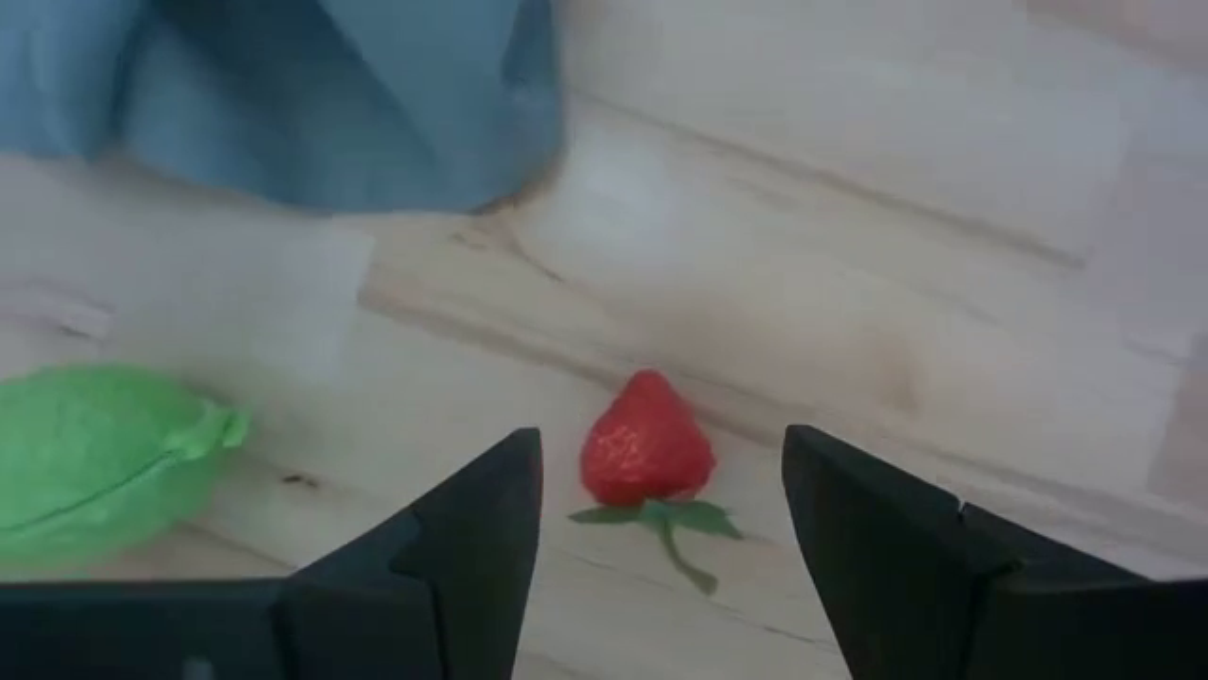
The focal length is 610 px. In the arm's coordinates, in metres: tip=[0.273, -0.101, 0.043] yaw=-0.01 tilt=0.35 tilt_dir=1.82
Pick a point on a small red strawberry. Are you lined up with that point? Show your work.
Small red strawberry: pixel (642, 444)
Where the gripper would land: (665, 422)
Error right in the image ~ -0.005 m
Error up in the image ~ -0.005 m
Image right, in the arm's axes = (cos(yaw), sin(yaw)) = (cos(-0.01), sin(-0.01)) = (1.000, -0.010)
Image up, in the arm's axes = (-sin(yaw), cos(yaw)) = (0.010, 1.000)
Move = error right * image right + error up * image up = -0.005 * (1.000, -0.010) + (-0.005) * (0.010, 1.000) = (-0.005, -0.005) m
New position = tip + move = (0.273, -0.101) + (-0.005, -0.005) = (0.268, -0.106) m
Distance to move = sqrt((-0.005)**2 + (-0.005)**2) = 0.007 m
Lined up (within 0.02 m)? 0.007 < 0.02, so yes
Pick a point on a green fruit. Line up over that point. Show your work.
Green fruit: pixel (95, 459)
Where the gripper would land: (665, 422)
Error right in the image ~ -0.126 m
Error up in the image ~ -0.007 m
Image right, in the arm's axes = (cos(yaw), sin(yaw)) = (cos(-0.01), sin(-0.01)) = (1.000, -0.010)
Image up, in the arm's axes = (-sin(yaw), cos(yaw)) = (0.010, 1.000)
Move = error right * image right + error up * image up = -0.126 * (1.000, -0.010) + (-0.007) * (0.010, 1.000) = (-0.126, -0.006) m
New position = tip + move = (0.273, -0.101) + (-0.126, -0.006) = (0.147, -0.107) m
Distance to move = sqrt((-0.126)**2 + (-0.006)**2) = 0.126 m
Lined up to begin with (within 0.02 m)? 0.126 >= 0.02, so no
